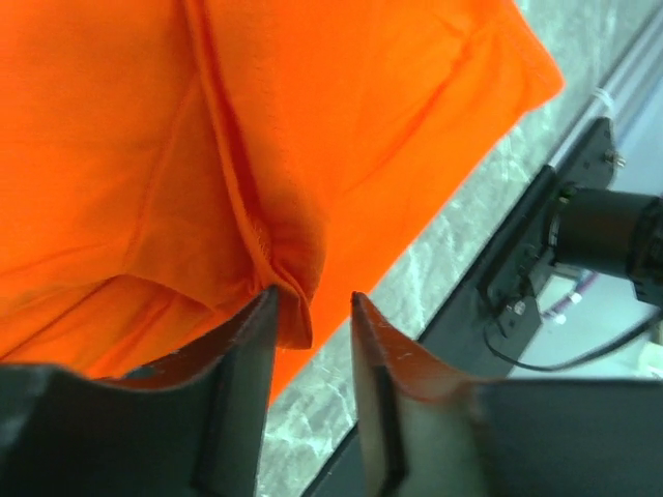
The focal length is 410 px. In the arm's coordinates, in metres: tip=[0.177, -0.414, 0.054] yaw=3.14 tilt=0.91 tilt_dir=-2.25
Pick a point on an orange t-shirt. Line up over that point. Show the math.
Orange t-shirt: at (155, 155)
Spot straight below the gripper: (303, 294)
Offset right in the picture ≈ -0.045 m
Offset up in the picture ≈ 0.051 m
Picture right, in the arm's axes = (cos(yaw), sin(yaw)) = (cos(3.14), sin(3.14)) = (-1.000, 0.002)
Picture up, in the arm's axes = (-sin(yaw), cos(yaw)) = (-0.002, -1.000)
Move = offset right · picture right + offset up · picture up = -0.045 · (-1.000, 0.002) + 0.051 · (-0.002, -1.000) = (0.045, -0.051) m
Target = tip + move = (0.177, -0.414) + (0.045, -0.051) = (0.222, -0.465) m
Length of the move = √(0.045² + (-0.051)²) = 0.068 m
Lined up before moving (within 0.02 m)? 0.068 ≥ 0.02, so no
